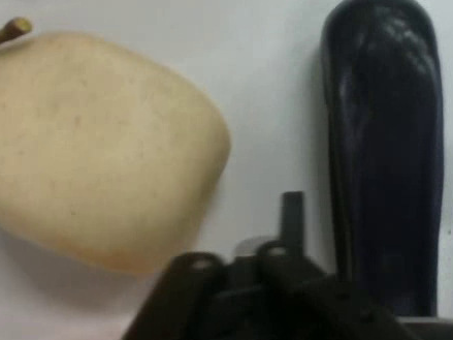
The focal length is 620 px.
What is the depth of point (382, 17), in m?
0.216
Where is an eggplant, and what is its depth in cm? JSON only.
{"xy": [385, 159], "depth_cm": 21.1}
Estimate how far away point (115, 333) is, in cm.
22.5
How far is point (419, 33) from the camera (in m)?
0.218
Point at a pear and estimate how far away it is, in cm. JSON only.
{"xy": [91, 150], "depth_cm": 17.9}
